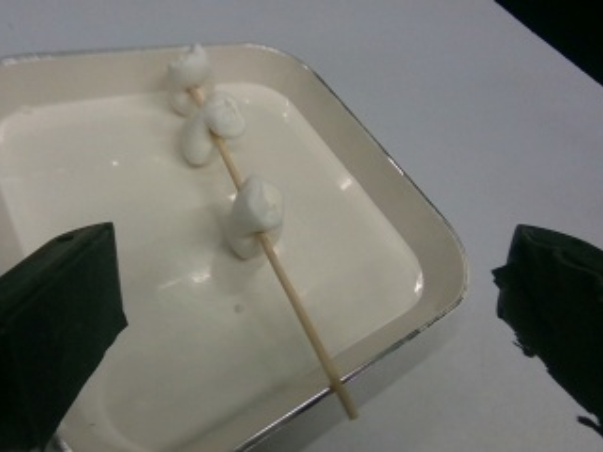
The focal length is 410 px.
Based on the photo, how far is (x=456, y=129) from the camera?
256 millimetres

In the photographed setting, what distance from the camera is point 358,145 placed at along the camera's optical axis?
0.609 ft

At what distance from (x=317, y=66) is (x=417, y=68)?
84 mm

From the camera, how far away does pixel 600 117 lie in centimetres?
34.8

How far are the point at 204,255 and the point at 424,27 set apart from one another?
29.0 centimetres

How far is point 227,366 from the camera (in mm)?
121

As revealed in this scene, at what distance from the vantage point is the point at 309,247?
158 millimetres

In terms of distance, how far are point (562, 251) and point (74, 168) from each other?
0.478 feet

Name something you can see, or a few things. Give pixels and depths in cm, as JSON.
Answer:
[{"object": "wooden skewer", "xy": [298, 304], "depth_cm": 12.9}, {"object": "white tray", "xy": [441, 253], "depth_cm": 16.5}]

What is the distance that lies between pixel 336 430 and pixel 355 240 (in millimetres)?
73

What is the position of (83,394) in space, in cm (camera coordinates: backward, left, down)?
(-10.2, 5.7, 4.4)

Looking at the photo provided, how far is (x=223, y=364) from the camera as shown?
0.121 metres

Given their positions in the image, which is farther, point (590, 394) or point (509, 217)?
point (509, 217)

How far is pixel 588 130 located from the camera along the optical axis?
1.064 feet

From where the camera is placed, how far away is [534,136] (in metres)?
0.287

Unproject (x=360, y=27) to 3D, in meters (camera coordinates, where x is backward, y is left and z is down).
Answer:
(-0.295, -0.042, -0.142)

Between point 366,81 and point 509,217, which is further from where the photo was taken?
point 366,81

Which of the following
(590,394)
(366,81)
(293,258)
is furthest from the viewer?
(366,81)
